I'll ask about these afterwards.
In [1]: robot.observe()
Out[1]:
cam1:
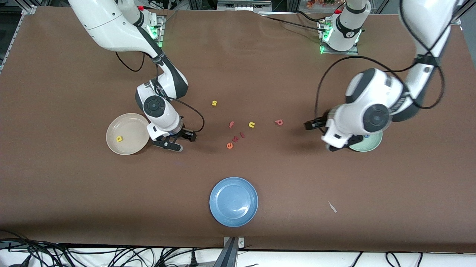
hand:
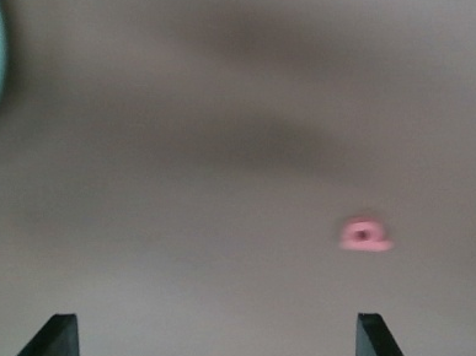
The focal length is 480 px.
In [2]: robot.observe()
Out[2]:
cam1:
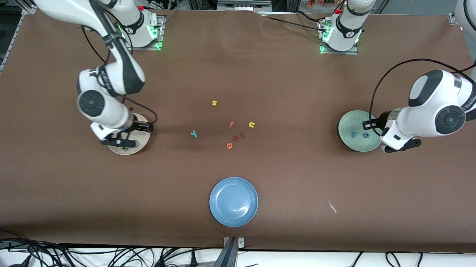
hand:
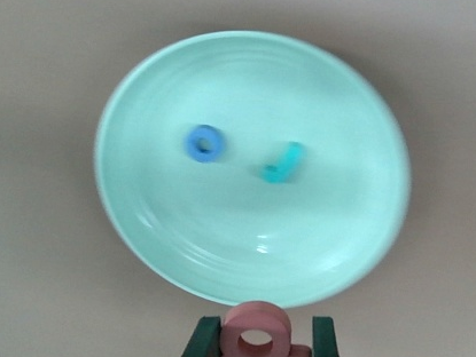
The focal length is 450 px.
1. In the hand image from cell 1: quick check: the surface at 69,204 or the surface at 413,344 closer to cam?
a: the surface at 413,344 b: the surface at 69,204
b: the surface at 69,204
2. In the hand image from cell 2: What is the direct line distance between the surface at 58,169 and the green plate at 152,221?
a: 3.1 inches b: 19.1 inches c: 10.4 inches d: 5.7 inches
a: 3.1 inches
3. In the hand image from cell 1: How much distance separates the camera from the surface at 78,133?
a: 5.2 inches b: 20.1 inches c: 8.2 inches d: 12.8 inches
d: 12.8 inches
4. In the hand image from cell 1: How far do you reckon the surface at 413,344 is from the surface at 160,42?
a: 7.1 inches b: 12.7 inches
b: 12.7 inches
